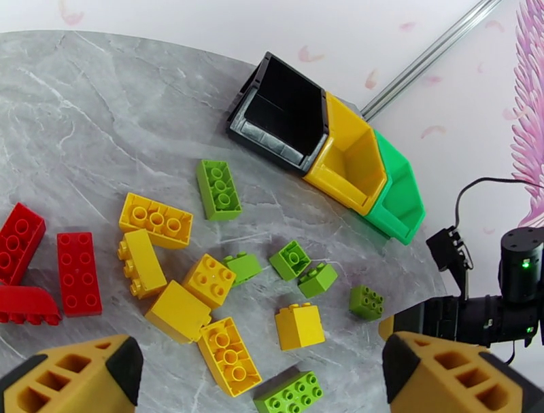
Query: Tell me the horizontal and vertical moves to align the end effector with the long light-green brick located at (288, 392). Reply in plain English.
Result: Getting the TCP in line with the long light-green brick located at (288, 392) takes 1.9 centimeters right and 15.6 centimeters down.
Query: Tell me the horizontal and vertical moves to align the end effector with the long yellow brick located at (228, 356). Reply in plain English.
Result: The lateral and vertical move bringing the gripper in line with the long yellow brick located at (228, 356) is 3.2 centimeters left and 12.1 centimeters down.
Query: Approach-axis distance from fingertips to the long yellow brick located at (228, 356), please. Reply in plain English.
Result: Only counting the approach direction, the long yellow brick located at (228, 356) is forward of the fingertip plane by 7.8 centimeters.
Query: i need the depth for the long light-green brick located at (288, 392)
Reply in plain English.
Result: The z-distance from the camera to the long light-green brick located at (288, 392) is 21.5 centimeters.
